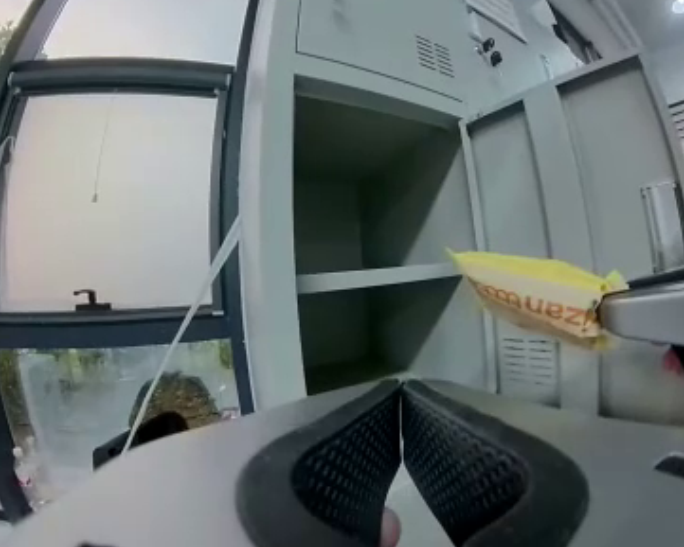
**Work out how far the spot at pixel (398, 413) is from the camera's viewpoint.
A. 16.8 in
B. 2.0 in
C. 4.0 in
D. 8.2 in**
C. 4.0 in

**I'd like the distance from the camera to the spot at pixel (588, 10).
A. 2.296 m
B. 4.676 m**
A. 2.296 m

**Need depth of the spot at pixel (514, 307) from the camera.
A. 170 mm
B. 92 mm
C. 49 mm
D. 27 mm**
A. 170 mm

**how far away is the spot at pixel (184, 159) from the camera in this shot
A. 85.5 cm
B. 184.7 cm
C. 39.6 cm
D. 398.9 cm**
A. 85.5 cm

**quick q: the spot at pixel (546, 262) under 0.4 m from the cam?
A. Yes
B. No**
A. Yes

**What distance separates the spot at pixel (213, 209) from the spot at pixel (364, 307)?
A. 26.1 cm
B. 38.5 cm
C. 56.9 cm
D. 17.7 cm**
C. 56.9 cm

